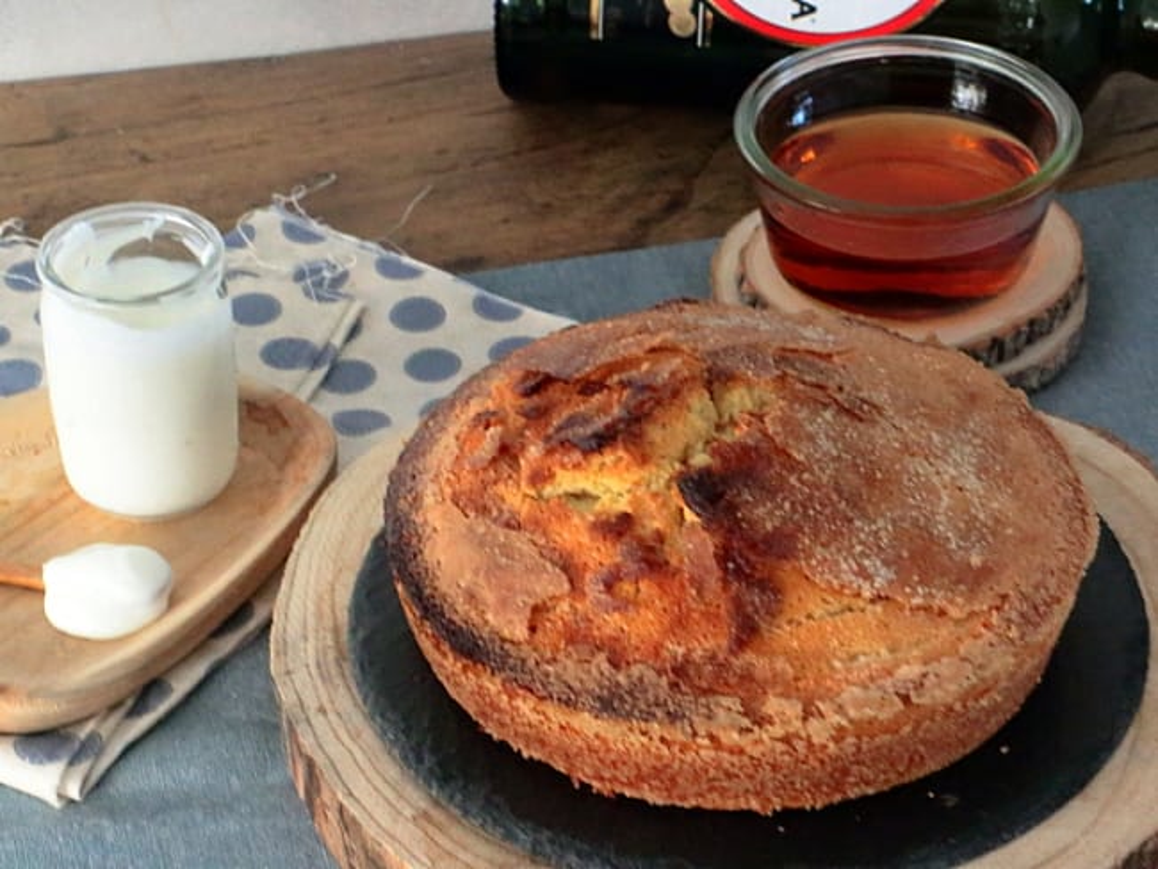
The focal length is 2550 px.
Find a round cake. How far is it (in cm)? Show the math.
Pixel: (738, 552)
Opposite edges: (385, 542), (1085, 563)
Size in the image = √((1085 − 385)² + (563 − 542)²) = 700 px
Physical size ≈ 18.0 cm
Distance = focal length × physical size ÷ size in the image = 2550 × 18.0 ÷ 700 = 65.6 cm
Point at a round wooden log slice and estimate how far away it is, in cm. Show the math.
Pixel: (964, 324)
Opposite edges: (711, 275), (1082, 317)
Size in the image = √((1082 − 711)² + (317 − 275)²) = 373 px
Physical size ≈ 12.4 cm
Distance = focal length × physical size ÷ size in the image = 2550 × 12.4 ÷ 373 = 84.8 cm
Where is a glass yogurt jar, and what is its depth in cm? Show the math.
Pixel: (139, 357)
Opposite edges: (122, 203), (157, 517)
Size in the image = √((157 − 122)² + (517 − 203)²) = 316 px
Physical size ≈ 9.5 cm
Distance = focal length × physical size ÷ size in the image = 2550 × 9.5 ÷ 316 = 76.7 cm
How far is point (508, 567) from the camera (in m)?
0.660
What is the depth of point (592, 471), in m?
0.668
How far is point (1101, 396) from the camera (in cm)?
84.7
